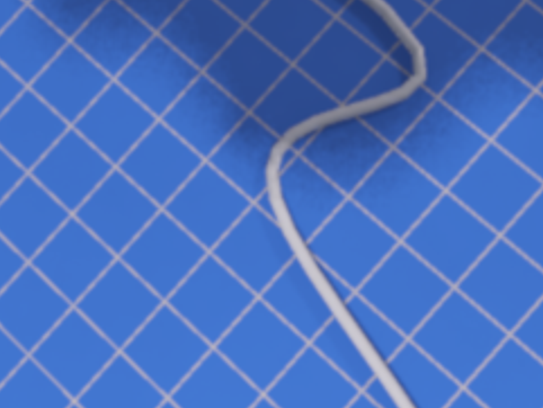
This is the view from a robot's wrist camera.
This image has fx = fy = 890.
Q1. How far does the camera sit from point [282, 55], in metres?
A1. The camera is 0.261 metres from point [282, 55].

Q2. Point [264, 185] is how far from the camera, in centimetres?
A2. About 25.5 centimetres from the camera.

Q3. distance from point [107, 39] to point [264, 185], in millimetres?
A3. Looks like 66 millimetres.

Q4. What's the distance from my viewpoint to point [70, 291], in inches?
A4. Its depth is about 10.0 inches.

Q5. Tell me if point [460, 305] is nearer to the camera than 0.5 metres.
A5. yes

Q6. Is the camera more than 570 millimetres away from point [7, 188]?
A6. no

